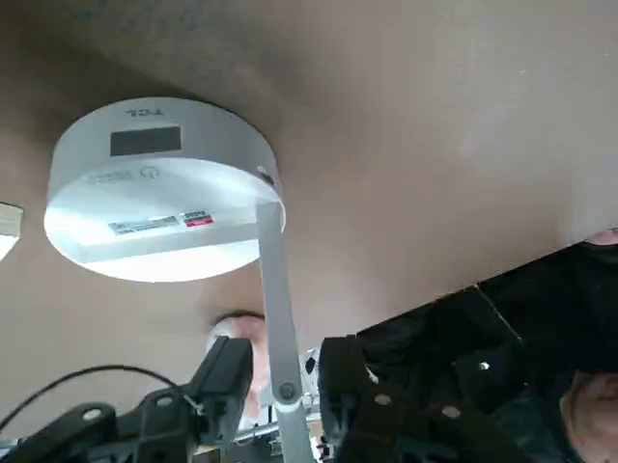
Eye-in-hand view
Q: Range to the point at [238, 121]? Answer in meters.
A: 0.18 m.
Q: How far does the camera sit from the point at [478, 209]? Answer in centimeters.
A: 33 cm.
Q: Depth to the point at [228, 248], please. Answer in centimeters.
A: 22 cm.
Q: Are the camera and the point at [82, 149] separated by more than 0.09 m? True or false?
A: True.
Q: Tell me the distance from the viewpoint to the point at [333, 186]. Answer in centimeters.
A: 25 cm.
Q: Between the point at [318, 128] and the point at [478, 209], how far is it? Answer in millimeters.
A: 192 mm.
